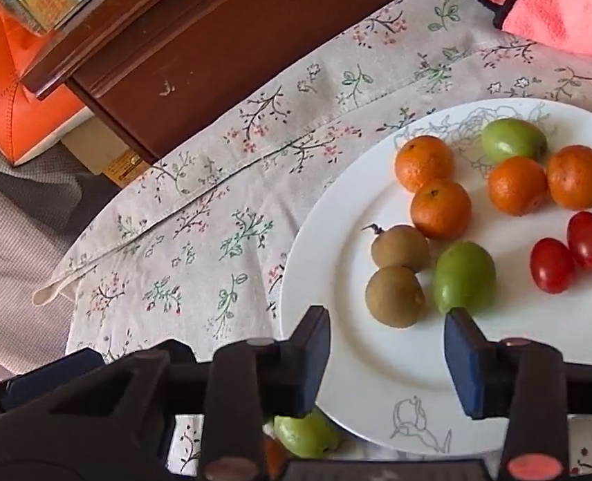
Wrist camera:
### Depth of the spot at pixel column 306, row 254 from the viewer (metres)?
0.297 metres

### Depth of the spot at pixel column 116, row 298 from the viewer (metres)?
0.427 metres

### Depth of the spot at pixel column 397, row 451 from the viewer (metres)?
0.210 metres

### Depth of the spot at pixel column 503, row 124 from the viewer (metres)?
0.246 metres

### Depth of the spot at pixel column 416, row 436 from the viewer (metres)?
0.197 metres

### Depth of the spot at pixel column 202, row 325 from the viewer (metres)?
0.344 metres

